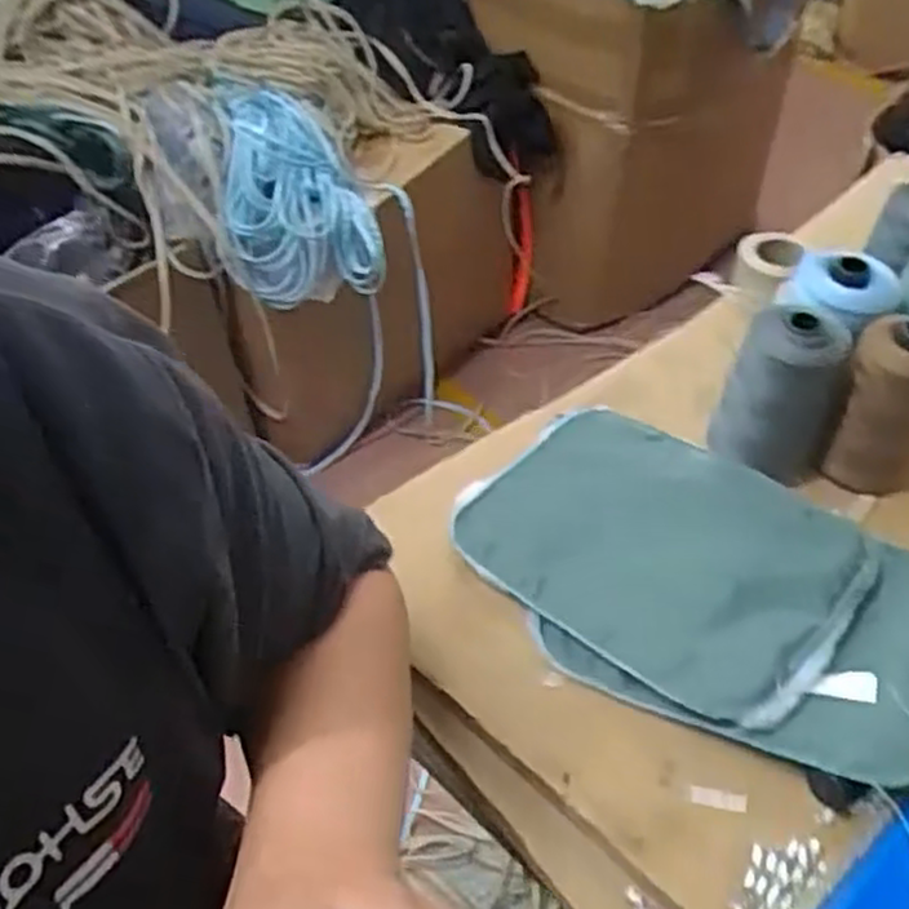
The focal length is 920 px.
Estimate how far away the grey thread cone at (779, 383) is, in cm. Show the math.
Edges: (818, 311), (754, 469)
Physical span ≈ 11.4 cm
Span in pixels = √((818 - 754)² + (469 - 311)²) = 170 px
Distance = focal length × physical span / span in pixels = 920 × 11.4 / 170 = 61.7 cm
